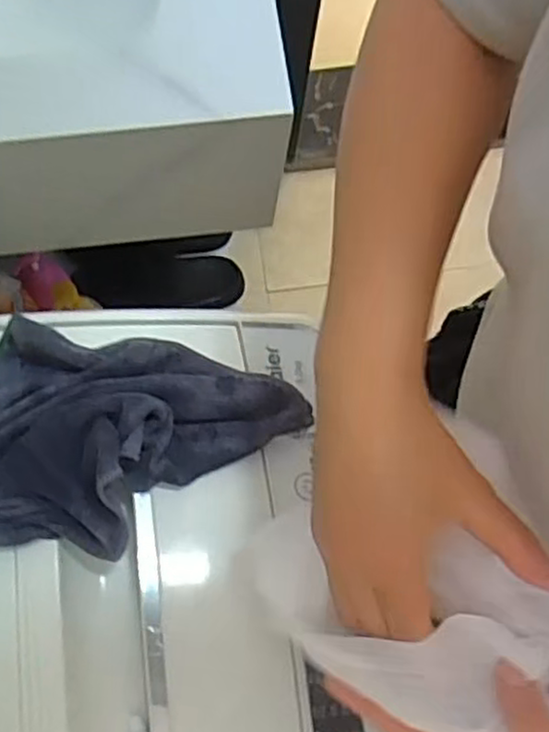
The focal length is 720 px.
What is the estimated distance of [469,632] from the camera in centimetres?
34.3

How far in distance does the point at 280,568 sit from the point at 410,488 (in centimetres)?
9.8

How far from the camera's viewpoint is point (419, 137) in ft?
1.150

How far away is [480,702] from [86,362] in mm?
309

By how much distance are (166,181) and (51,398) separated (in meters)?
0.253

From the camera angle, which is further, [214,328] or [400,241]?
[214,328]

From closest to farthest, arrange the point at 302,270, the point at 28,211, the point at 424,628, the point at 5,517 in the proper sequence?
the point at 424,628 < the point at 5,517 < the point at 28,211 < the point at 302,270

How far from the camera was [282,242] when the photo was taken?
156.0cm

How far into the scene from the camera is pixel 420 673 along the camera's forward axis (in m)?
0.341

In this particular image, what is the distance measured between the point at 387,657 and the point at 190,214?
0.455 m

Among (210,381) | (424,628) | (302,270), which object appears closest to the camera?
(424,628)

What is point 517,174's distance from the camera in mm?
313

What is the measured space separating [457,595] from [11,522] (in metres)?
0.262

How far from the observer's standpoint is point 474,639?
34.5 centimetres

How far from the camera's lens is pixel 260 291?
1559mm

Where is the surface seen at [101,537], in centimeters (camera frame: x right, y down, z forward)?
(-10.8, 10.7, 42.5)

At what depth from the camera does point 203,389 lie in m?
0.479

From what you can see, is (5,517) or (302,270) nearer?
(5,517)

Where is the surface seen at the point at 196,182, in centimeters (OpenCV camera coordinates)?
(-7.0, -15.3, 63.6)

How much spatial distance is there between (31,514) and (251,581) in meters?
0.145

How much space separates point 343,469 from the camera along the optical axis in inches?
13.42

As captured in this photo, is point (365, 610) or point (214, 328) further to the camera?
point (214, 328)

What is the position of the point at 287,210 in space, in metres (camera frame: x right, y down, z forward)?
(0.020, -0.319, 1.586)
